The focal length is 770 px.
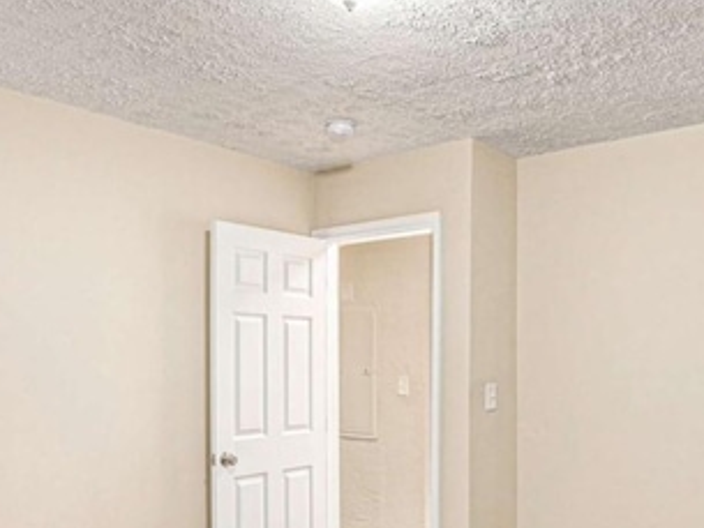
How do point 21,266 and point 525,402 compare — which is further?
point 525,402

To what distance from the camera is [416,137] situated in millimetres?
3794

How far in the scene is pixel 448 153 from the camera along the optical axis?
152 inches

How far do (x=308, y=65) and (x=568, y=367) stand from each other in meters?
1.93

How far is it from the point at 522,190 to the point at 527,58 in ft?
4.44

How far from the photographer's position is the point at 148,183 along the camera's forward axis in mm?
3772

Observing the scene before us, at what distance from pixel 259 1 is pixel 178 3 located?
244 mm

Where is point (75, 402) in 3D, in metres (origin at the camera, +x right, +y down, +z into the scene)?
(-1.17, 0.60, 3.42)

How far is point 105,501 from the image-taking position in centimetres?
346

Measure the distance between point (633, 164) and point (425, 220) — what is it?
1.04 meters

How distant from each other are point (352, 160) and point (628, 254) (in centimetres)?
154

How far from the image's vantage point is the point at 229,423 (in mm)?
3812

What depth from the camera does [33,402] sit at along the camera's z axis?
10.8ft

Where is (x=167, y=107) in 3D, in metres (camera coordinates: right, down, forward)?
(-0.76, -0.65, 3.46)

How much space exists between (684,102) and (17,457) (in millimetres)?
3071

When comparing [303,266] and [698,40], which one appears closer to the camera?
[698,40]

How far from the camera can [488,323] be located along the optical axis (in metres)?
3.80

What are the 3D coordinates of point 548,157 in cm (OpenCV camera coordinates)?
(101, -54, 395)

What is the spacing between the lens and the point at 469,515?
359 cm

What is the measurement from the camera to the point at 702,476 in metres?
3.23

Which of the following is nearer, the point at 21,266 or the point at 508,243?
the point at 21,266

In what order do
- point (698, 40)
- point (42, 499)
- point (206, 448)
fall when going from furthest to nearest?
point (206, 448) > point (42, 499) > point (698, 40)

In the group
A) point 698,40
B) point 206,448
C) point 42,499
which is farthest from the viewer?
point 206,448
